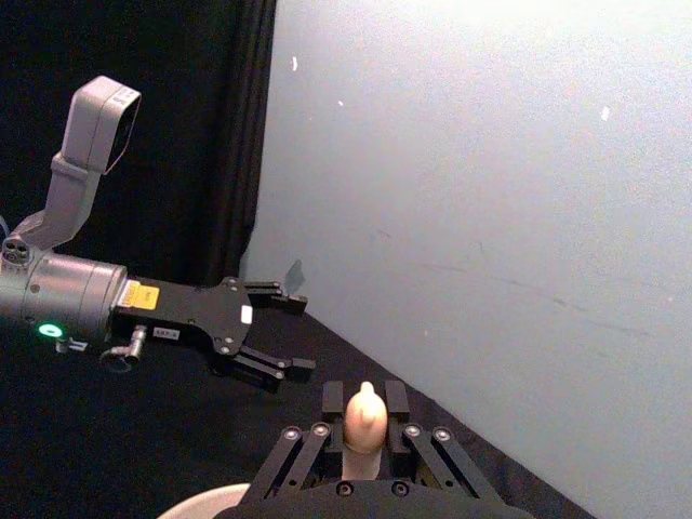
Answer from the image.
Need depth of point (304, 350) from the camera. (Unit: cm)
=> The camera is 61 centimeters from point (304, 350).
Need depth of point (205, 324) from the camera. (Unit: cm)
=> The camera is 31 centimeters from point (205, 324).
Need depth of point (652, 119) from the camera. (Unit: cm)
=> The camera is 36 centimeters from point (652, 119).
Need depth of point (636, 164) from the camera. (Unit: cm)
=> The camera is 37 centimeters from point (636, 164).
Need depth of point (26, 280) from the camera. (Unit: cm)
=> The camera is 27 centimeters from point (26, 280).
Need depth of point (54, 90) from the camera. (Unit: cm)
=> The camera is 73 centimeters from point (54, 90).
